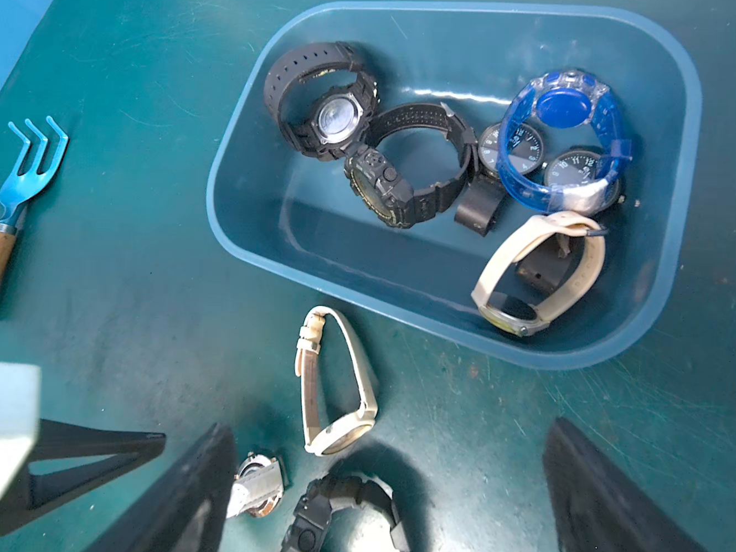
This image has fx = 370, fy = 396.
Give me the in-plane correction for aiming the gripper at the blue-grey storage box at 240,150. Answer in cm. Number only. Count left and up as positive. 9.2, 2.9
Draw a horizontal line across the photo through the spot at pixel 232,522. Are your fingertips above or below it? Above
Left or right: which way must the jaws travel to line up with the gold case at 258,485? left
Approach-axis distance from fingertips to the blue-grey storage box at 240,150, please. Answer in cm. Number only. 18.0
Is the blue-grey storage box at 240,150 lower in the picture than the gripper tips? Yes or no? No
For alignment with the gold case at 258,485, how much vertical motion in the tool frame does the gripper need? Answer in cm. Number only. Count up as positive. -11.9
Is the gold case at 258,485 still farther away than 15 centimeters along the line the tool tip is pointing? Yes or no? No
